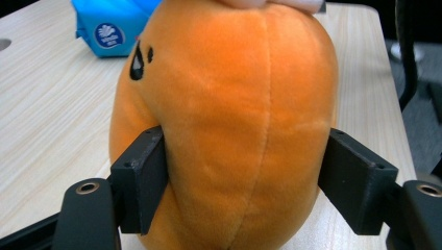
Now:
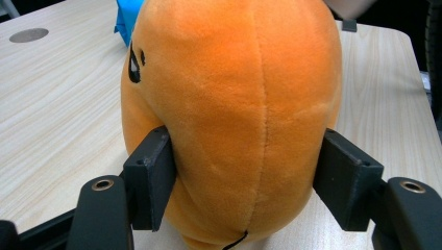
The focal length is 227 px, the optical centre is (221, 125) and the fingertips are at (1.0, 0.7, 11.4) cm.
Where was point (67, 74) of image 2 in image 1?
[33, 85]
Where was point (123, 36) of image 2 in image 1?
[87, 41]
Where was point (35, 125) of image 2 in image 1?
[2, 142]
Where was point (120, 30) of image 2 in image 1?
[82, 35]
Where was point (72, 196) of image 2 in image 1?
[41, 211]
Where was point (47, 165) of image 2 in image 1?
[15, 182]
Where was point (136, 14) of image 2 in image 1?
[94, 17]
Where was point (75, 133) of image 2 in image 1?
[43, 147]
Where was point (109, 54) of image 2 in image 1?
[76, 61]
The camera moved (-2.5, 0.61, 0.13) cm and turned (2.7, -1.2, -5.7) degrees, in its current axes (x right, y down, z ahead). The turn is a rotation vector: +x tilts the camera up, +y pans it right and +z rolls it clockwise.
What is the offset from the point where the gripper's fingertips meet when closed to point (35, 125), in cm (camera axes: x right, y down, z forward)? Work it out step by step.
In image 1: (2, 142)
Lens distortion: small
Corrected for the turn = (2, 142) rotated by (-2.7, 1.2, 5.7) degrees = (9, 131)
Disparity in x = 9 − 35 = -26 px
Pixels from centre = 9 − 221 = -212 px
Depth = (focal length × move right − pixels from centre × move ahead) ÷ disparity = (227 × (-2.5) − (-212) × 0.13) ÷ (-26) = (-567.5 − (-27.56)) ÷ (-26) = -539.94 ÷ (-26) = 20.8 cm
Right of the camera ≈ -17.2 cm
Down from the camera ≈ 0.0 cm
Offset = (right, down, depth) − fingertips = (-17.2, 0.0, 20.8) − (1.0, 0.7, 11.4) = (-18.2, -0.7, 9.4) cm
Between the fingers? no
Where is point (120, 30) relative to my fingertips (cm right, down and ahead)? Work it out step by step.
In image 1: (82, 35)
Lens distortion: small
Corrected for the turn = (82, 35) rotated by (-2.7, 1.2, 5.7) degrees = (100, 36)
Disparity in x = 100 − 120 = -20 px
Pixels from centre = 100 − 221 = -121 px
Depth = (focal length × move right − pixels from centre × move ahead) ÷ disparity = (227 × (-2.5) − (-121) × 0.13) ÷ (-20) = (-567.5 − (-15.73)) ÷ (-20) = -551.77 ÷ (-20) = 27.6 cm
Right of the camera = (x − centre x) × depth ÷ focal length = (120 − 221) × 27.6 ÷ 227 = -12.3 cm
Down from the camera = (y − centre y) × depth ÷ focal length = (30 − 125) × 27.6 ÷ 227 = -11.6 cm
Offset = (right, down, depth) − fingertips = (-12.3, -11.6, 27.6) − (1.0, 0.7, 11.4) = (-13.3, -12.3, 16.2) cm
Between the fingers? no
